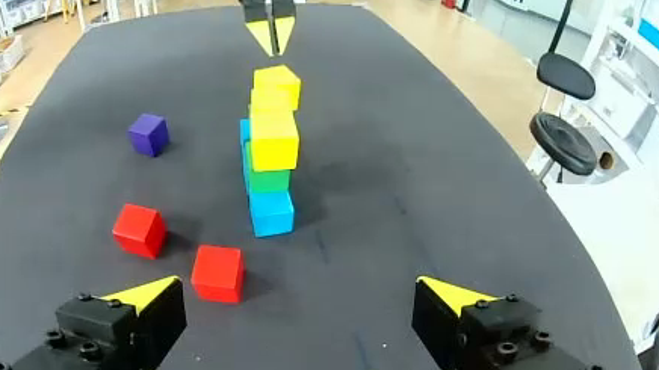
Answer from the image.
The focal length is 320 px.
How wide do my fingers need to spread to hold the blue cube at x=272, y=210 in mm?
32
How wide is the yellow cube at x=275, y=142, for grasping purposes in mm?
30
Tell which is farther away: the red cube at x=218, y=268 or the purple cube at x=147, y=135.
purple cube
